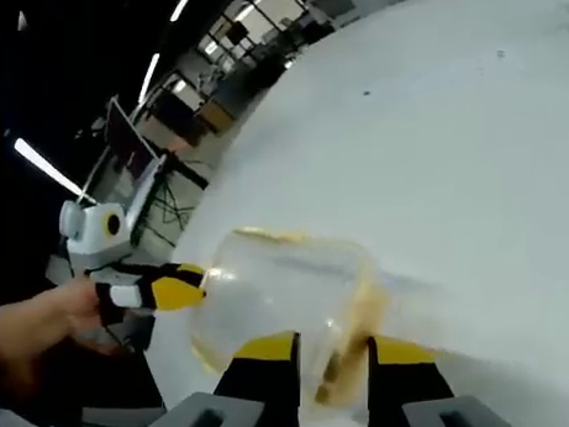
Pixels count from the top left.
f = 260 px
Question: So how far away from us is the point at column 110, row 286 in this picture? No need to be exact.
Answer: approximately 207 mm

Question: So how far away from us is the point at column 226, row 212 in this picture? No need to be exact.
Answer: approximately 501 mm

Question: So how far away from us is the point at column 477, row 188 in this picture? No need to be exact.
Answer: approximately 162 mm

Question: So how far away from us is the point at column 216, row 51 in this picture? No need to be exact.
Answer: approximately 4731 mm

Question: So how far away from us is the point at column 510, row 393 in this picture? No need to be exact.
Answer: approximately 78 mm

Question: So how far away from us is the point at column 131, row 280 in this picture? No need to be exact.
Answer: approximately 217 mm

